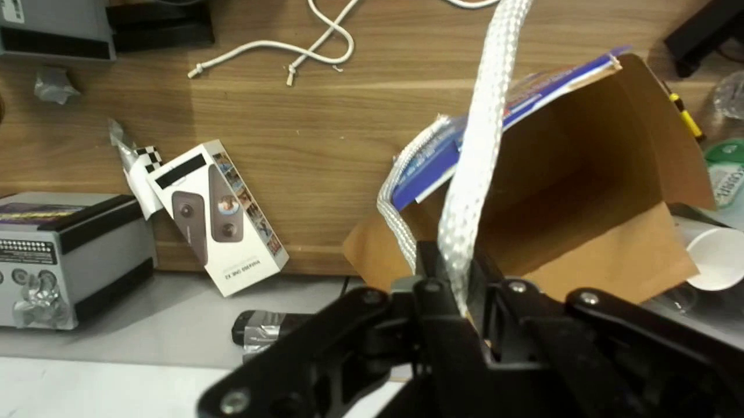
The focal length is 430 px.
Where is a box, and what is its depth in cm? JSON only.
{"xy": [200, 187], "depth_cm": 64.8}
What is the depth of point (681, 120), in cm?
34.9
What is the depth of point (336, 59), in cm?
64.0
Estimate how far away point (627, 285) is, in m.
0.47
